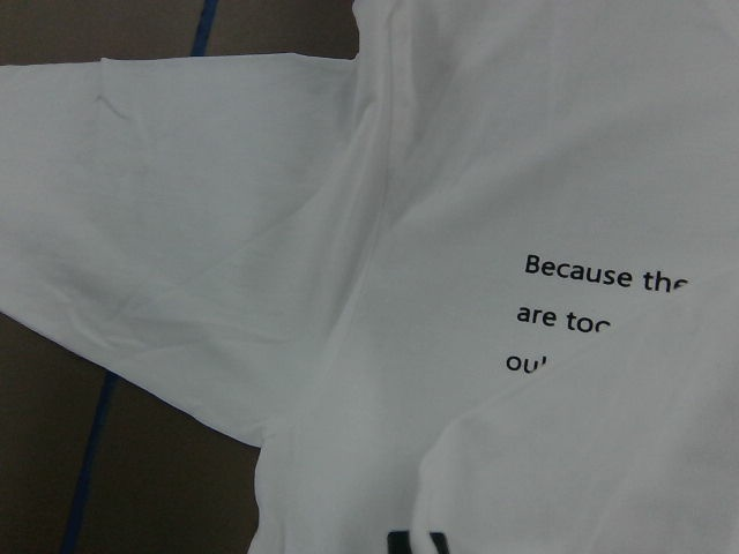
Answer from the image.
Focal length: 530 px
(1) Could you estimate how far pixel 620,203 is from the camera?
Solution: 240 mm
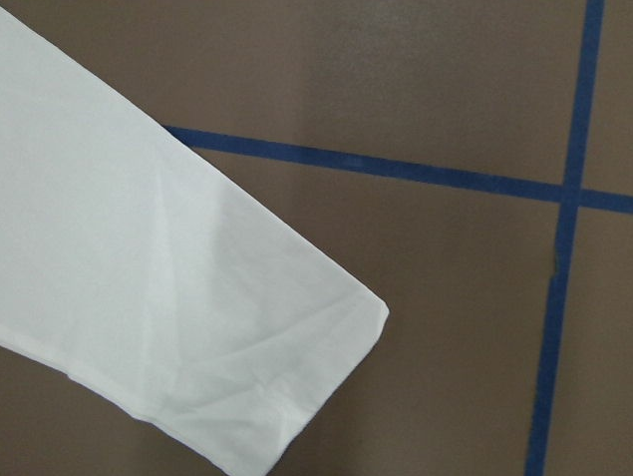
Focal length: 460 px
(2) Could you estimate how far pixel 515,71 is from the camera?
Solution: 259 mm
